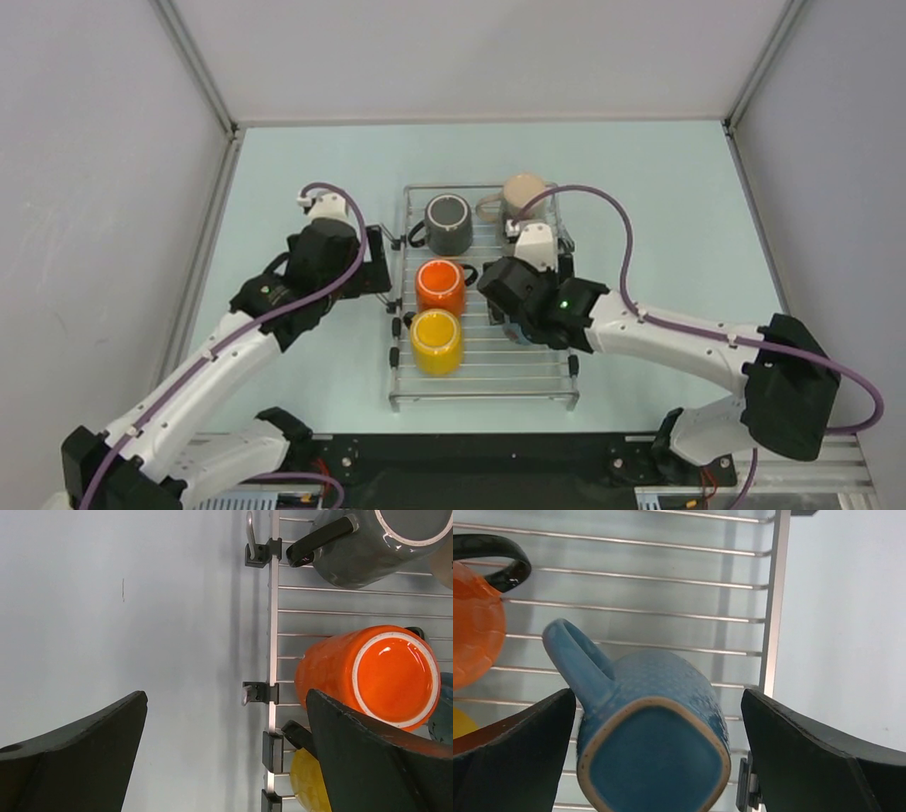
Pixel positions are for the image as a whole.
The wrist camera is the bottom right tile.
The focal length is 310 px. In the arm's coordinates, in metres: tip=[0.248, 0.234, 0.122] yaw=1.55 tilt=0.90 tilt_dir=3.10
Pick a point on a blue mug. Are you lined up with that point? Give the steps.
Blue mug: at (650, 757)
Going straight down, the gripper lands at: (658, 695)
Offset right in the picture ≈ -0.003 m
Offset up in the picture ≈ -0.017 m
Picture right, in the arm's axes = (cos(yaw), sin(yaw)) = (cos(1.55), sin(1.55)) = (0.021, 1.000)
Picture up, in the arm's axes = (-sin(yaw), cos(yaw)) = (-1.000, 0.021)
Move = offset right * picture right + offset up * picture up = -0.003 * (0.021, 1.000) + (-0.017) * (-1.000, 0.021) = (0.017, -0.003) m
Goal = tip + move = (0.248, 0.234) + (0.017, -0.003) = (0.265, 0.231) m
Length of the move = sqrt(0.017^2 + (-0.003)^2) = 0.017 m
Lined up (within 0.02 m)? 0.017 < 0.02, so yes
